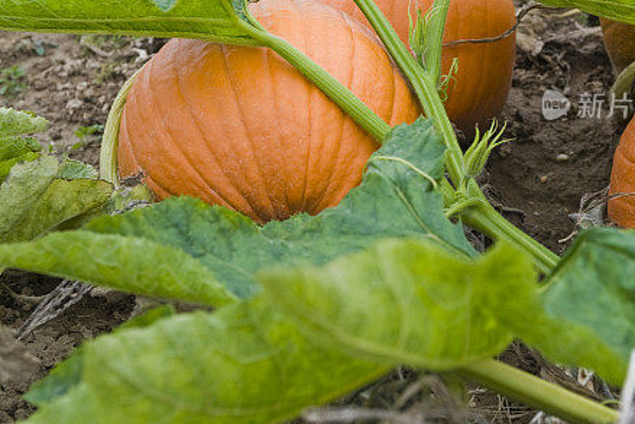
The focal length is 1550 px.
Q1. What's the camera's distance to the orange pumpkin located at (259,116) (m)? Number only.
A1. 1.366

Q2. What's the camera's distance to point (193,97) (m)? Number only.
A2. 1.378

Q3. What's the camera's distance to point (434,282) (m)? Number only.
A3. 1.008

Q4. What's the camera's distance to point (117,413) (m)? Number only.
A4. 0.989

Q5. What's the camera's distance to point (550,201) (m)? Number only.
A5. 1.624

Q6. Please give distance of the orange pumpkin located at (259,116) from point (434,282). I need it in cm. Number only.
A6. 39.9

